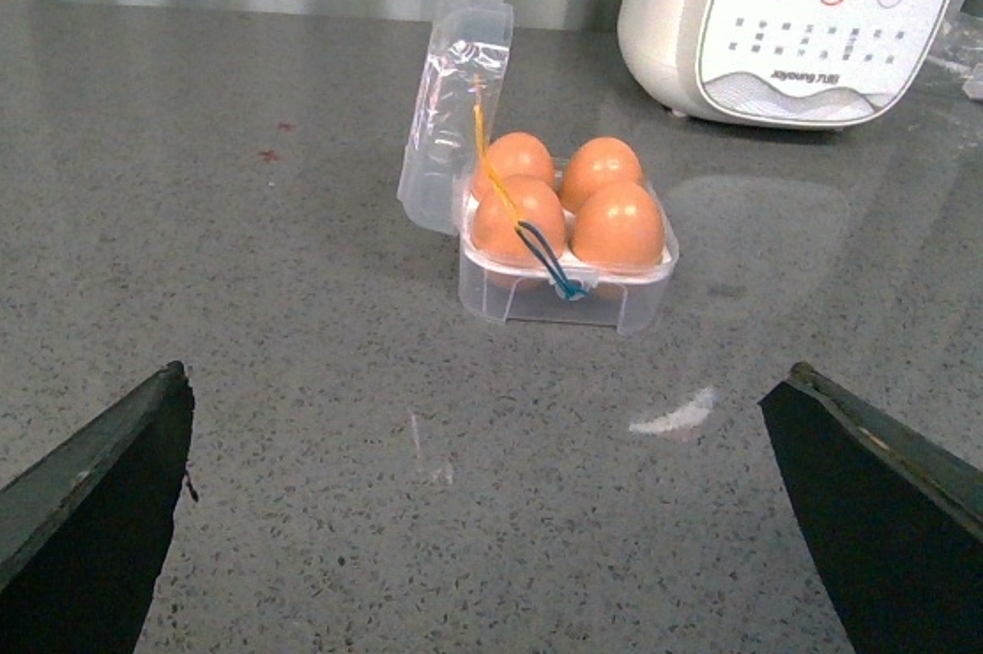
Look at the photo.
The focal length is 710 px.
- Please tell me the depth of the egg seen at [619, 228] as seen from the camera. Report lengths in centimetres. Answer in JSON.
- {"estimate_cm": 30.5}
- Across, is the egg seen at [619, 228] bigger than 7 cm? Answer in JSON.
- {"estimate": false}
